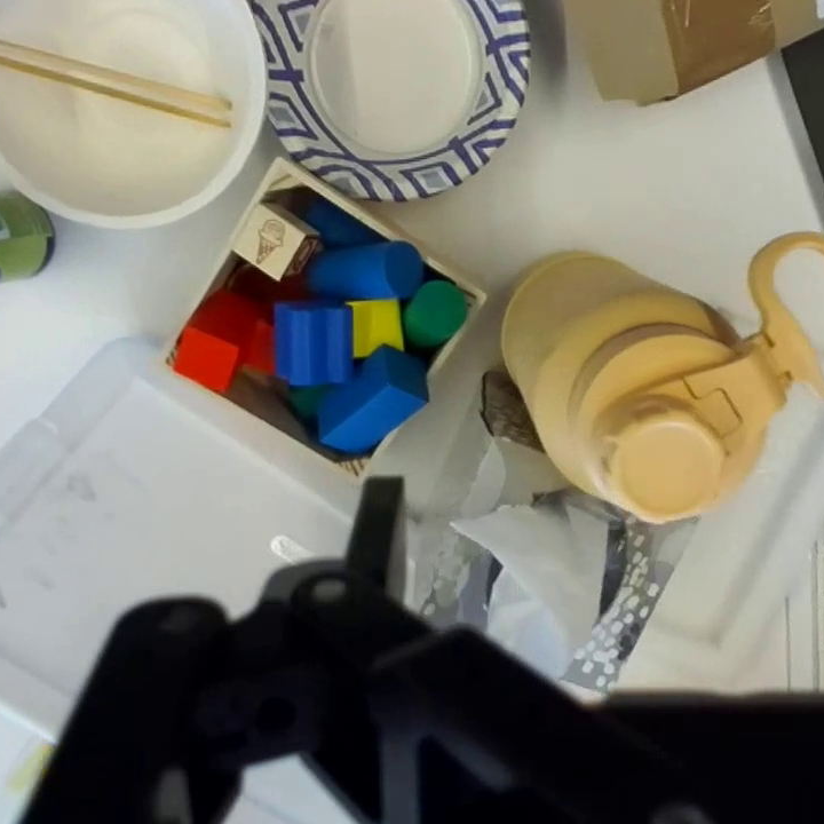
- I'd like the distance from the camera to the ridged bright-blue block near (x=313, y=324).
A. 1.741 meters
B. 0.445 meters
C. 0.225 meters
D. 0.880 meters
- B
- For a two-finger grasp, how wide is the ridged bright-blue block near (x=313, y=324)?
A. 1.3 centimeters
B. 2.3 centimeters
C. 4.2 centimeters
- C
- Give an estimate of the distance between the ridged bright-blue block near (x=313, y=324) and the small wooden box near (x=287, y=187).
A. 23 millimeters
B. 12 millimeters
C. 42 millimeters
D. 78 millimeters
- D
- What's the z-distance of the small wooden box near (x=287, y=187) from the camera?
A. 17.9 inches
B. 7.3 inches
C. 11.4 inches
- A
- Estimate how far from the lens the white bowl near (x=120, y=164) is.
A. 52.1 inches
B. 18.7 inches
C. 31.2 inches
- B
